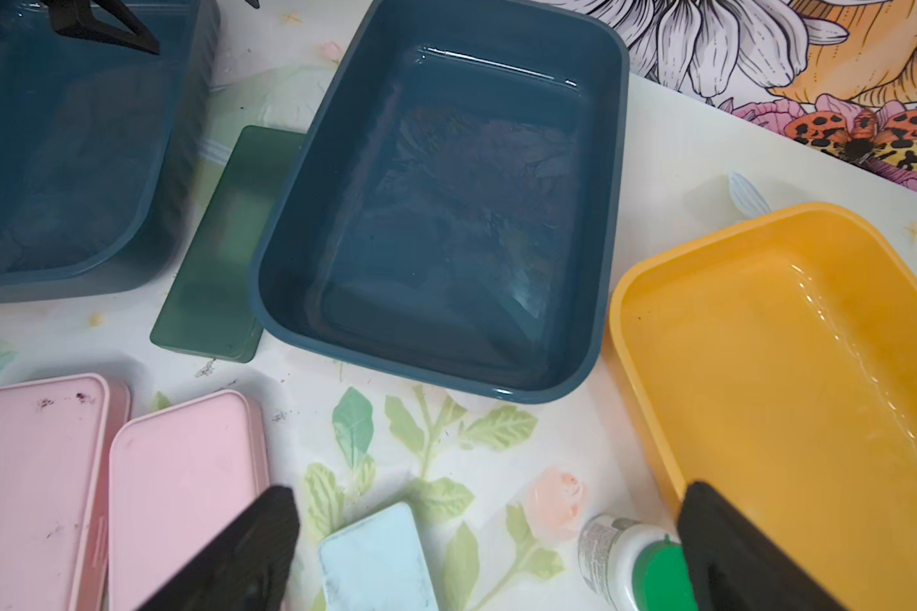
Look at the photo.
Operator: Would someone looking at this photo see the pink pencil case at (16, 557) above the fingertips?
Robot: No.
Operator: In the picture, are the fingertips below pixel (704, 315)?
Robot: Yes.
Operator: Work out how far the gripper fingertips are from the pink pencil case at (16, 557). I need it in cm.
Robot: Approximately 33.8cm.
